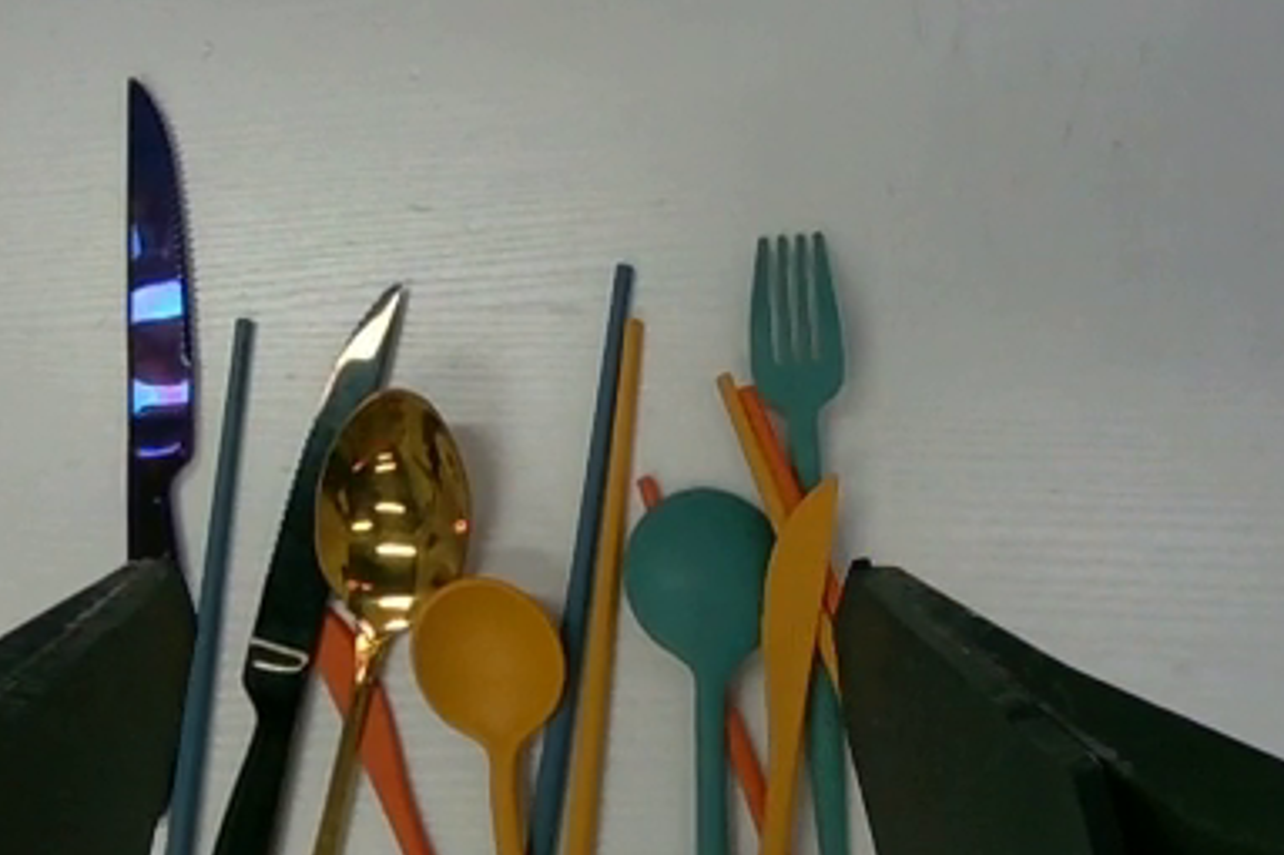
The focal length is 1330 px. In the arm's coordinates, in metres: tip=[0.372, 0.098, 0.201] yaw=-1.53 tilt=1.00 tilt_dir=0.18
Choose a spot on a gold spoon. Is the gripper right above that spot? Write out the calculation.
Gold spoon: at (393, 497)
Spot straight below the gripper: (682, 585)
Offset right in the picture ≈ -0.070 m
Offset up in the picture ≈ 0.023 m
Picture right, in the arm's axes = (cos(yaw), sin(yaw)) = (cos(-1.53), sin(-1.53)) = (0.041, -0.999)
Picture up, in the arm's axes = (-sin(yaw), cos(yaw)) = (0.999, 0.041)
Move = offset right × picture right + offset up × picture up = -0.070 × (0.041, -0.999) + 0.023 × (0.999, 0.041) = (0.020, 0.071) m
Target = tip + move = (0.372, 0.098) + (0.020, 0.071) = (0.392, 0.169) m
Length of the move = √(0.020² + 0.071²) = 0.074 m
Lined up (within 0.02 m)? 0.074 ≥ 0.02, so no
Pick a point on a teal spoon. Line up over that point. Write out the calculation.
Teal spoon: at (698, 548)
Spot straight below the gripper: (682, 585)
Offset right in the picture ≈ 0.003 m
Offset up in the picture ≈ 0.010 m
Picture right, in the arm's axes = (cos(yaw), sin(yaw)) = (cos(-1.53), sin(-1.53)) = (0.041, -0.999)
Picture up, in the arm's axes = (-sin(yaw), cos(yaw)) = (0.999, 0.041)
Move = offset right × picture right + offset up × picture up = 0.003 × (0.041, -0.999) + 0.010 × (0.999, 0.041) = (0.010, -0.003) m
Target = tip + move = (0.372, 0.098) + (0.010, -0.003) = (0.382, 0.095) m
Length of the move = √(0.010² + (-0.003)²) = 0.010 m
Lined up before moving (within 0.02 m)? 0.010 < 0.02, so yes
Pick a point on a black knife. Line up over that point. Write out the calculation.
Black knife: at (289, 615)
Spot straight below the gripper: (682, 585)
Offset right in the picture ≈ -0.108 m
Offset up in the picture ≈ -0.007 m
Picture right, in the arm's axes = (cos(yaw), sin(yaw)) = (cos(-1.53), sin(-1.53)) = (0.041, -0.999)
Picture up, in the arm's axes = (-sin(yaw), cos(yaw)) = (0.999, 0.041)
Move = offset right × picture right + offset up × picture up = -0.108 × (0.041, -0.999) + (-0.007) × (0.999, 0.041) = (-0.011, 0.108) m
Target = tip + move = (0.372, 0.098) + (-0.011, 0.108) = (0.361, 0.206) m
Length of the move = √((-0.011)² + 0.108²) = 0.109 m
Lined up before moving (within 0.02 m)? 0.109 ≥ 0.02, so no
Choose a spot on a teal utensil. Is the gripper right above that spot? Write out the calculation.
Teal utensil: at (796, 320)
Spot straight below the gripper: (682, 585)
Offset right in the picture ≈ 0.030 m
Offset up in the picture ≈ 0.067 m
Picture right, in the arm's axes = (cos(yaw), sin(yaw)) = (cos(-1.53), sin(-1.53)) = (0.041, -0.999)
Picture up, in the arm's axes = (-sin(yaw), cos(yaw)) = (0.999, 0.041)
Move = offset right × picture right + offset up × picture up = 0.030 × (0.041, -0.999) + 0.067 × (0.999, 0.041) = (0.068, -0.027) m
Target = tip + move = (0.372, 0.098) + (0.068, -0.027) = (0.440, 0.071) m
Length of the move = √(0.068² + (-0.027)²) = 0.073 m
Lined up (within 0.02 m)? 0.073 ≥ 0.02, so no
